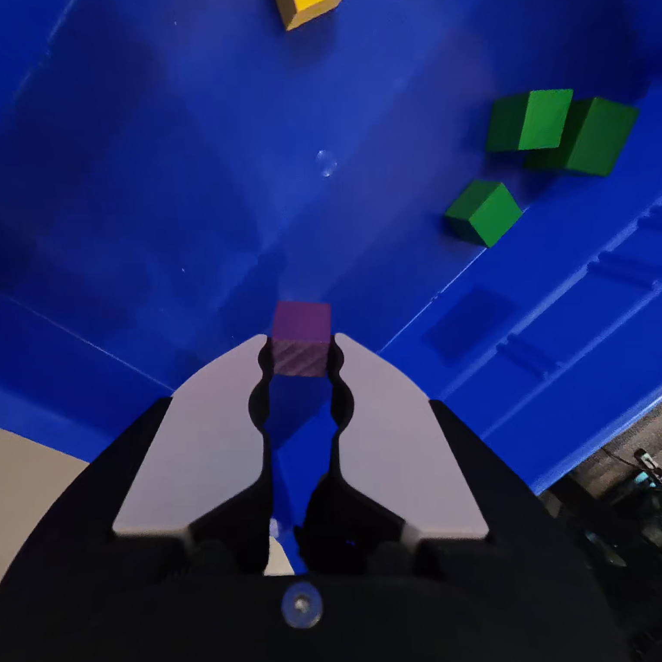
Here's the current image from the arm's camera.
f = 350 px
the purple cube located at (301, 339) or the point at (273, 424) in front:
the purple cube located at (301, 339)
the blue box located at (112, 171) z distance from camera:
5.2 inches
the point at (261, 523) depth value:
2.8 inches
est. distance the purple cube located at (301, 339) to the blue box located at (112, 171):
3.9 inches
